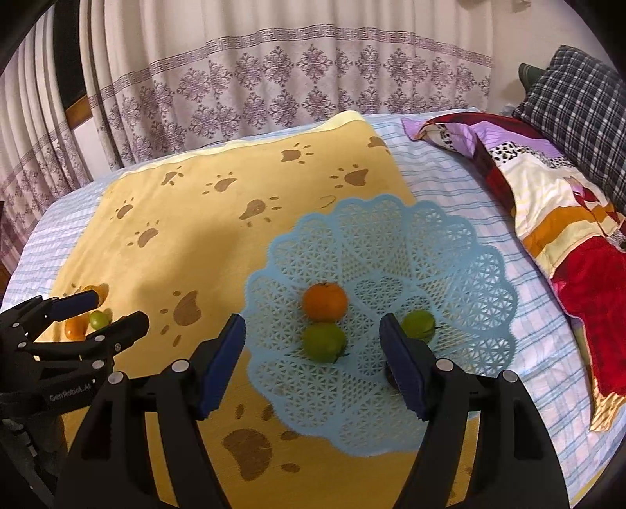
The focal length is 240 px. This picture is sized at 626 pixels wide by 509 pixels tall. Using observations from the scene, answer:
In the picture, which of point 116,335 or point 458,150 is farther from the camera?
point 458,150

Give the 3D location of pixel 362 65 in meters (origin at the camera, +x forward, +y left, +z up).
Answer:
(0.624, -0.179, 0.660)

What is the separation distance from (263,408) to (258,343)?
0.184 feet

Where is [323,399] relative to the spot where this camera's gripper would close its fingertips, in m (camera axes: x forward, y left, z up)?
(0.026, -0.009, -0.068)

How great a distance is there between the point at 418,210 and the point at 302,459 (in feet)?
0.77

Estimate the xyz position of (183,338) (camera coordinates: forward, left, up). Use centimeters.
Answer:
(21.3, 13.0, -8.3)

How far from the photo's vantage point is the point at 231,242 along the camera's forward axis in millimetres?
291

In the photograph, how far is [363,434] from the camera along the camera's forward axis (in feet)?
0.40

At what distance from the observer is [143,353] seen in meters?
0.20

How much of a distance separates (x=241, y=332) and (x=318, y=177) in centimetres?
30.2

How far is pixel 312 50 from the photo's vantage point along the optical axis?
0.57m

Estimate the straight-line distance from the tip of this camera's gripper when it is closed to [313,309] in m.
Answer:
0.06

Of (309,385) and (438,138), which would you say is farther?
(438,138)

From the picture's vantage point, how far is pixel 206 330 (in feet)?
0.71

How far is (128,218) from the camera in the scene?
0.37 meters

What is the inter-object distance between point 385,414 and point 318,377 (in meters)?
0.06

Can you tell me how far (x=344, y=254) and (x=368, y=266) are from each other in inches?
1.09

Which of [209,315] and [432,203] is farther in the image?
[209,315]

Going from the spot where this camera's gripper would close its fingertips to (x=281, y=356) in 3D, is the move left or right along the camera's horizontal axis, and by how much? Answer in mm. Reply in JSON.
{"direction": "left", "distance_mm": 24}

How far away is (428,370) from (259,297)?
149mm

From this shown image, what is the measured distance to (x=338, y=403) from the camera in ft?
0.50

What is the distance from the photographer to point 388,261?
0.763 ft

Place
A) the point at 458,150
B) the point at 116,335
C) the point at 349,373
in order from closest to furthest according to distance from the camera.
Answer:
the point at 116,335 → the point at 349,373 → the point at 458,150

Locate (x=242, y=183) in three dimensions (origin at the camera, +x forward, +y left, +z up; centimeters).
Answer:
(38.3, 11.5, 12.4)

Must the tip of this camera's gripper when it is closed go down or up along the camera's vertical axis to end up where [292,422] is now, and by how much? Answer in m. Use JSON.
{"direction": "down", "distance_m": 0.065}

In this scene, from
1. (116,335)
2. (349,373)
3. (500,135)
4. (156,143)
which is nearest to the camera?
(116,335)

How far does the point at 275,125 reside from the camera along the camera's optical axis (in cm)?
73.5
